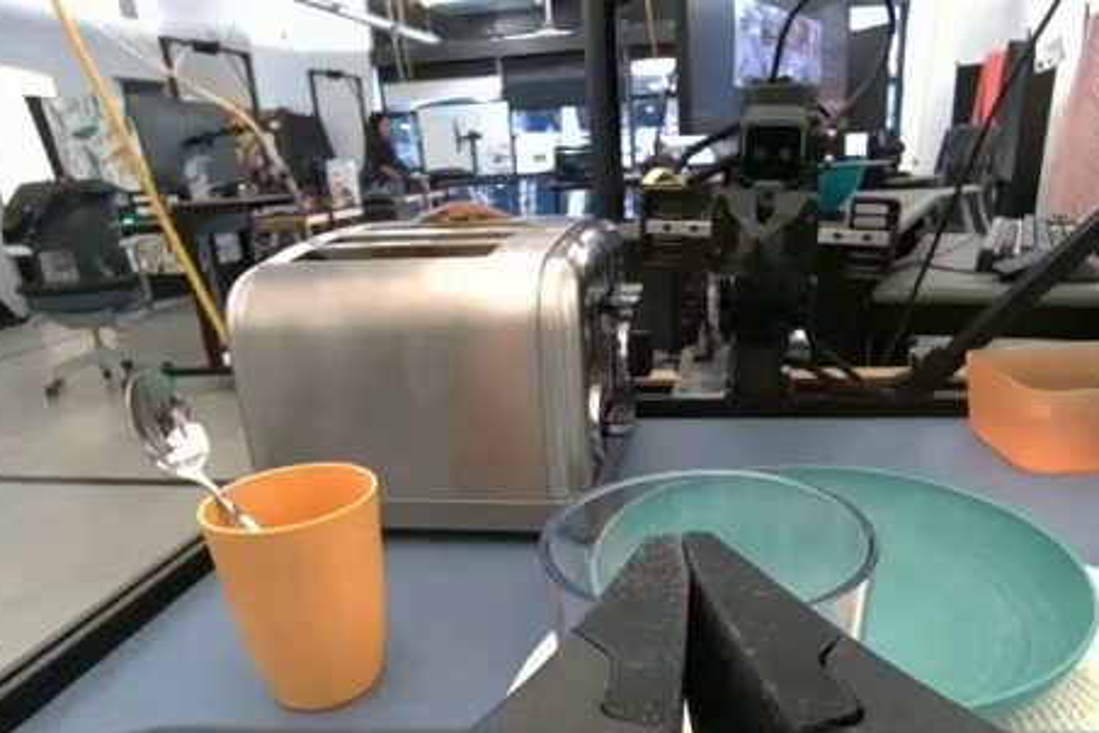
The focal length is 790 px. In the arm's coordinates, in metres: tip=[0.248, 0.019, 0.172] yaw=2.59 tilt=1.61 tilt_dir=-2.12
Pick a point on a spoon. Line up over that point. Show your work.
Spoon: at (175, 442)
Going straight down, the gripper lands: below the image
Gap right in the image ≈ -0.214 m
Gap up in the image ≈ 0.243 m
Image right, in the arm's axes = (cos(yaw), sin(yaw)) = (cos(2.59), sin(2.59)) = (-0.852, 0.524)
Image up, in the arm's axes = (-sin(yaw), cos(yaw)) = (-0.524, -0.852)
Move = gap right × image right + gap up × image up = -0.214 × (-0.852, 0.524) + 0.243 × (-0.524, -0.852) = (0.055, -0.319) m
New position = tip + move = (0.248, 0.019) + (0.055, -0.319) = (0.303, -0.300) m
Distance to move = √(0.055² + (-0.319)²) = 0.324 m
Lined up to begin with (within 0.02 m)? 0.324 ≥ 0.02, so no
